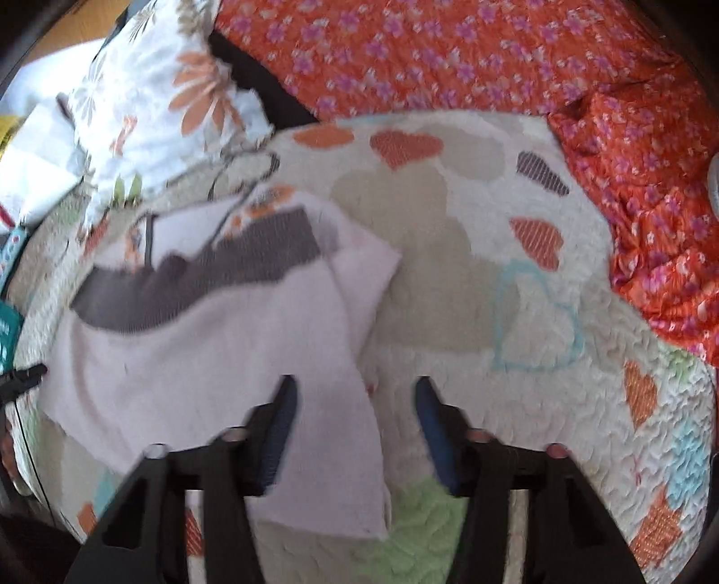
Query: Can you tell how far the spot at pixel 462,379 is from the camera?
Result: Approx. 16.8 centimetres
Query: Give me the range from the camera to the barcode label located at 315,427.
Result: I don't see any barcode label in this image.
